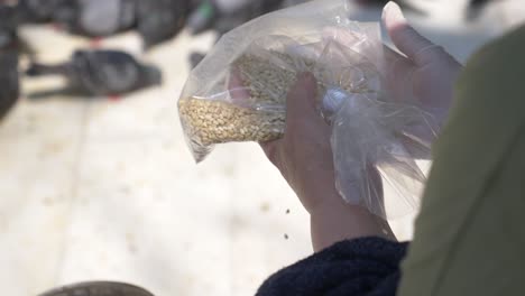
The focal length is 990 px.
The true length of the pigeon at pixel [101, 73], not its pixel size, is 0.30 meters.
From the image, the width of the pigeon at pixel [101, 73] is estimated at 0.10 meters.
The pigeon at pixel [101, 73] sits 2.22 meters from the camera.
